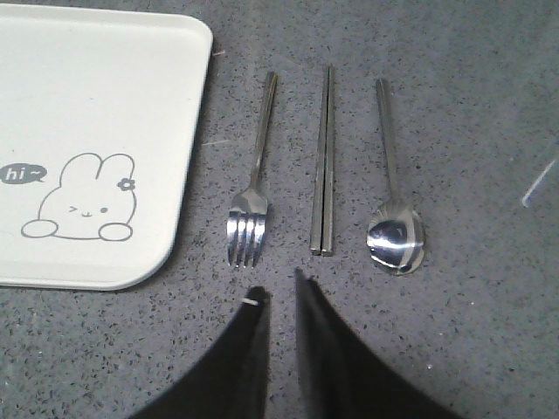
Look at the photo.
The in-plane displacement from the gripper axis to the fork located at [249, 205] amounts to 2.2cm to the left and 3.3cm down.
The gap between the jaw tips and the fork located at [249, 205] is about 17.1cm.
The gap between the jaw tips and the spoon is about 17.5cm.
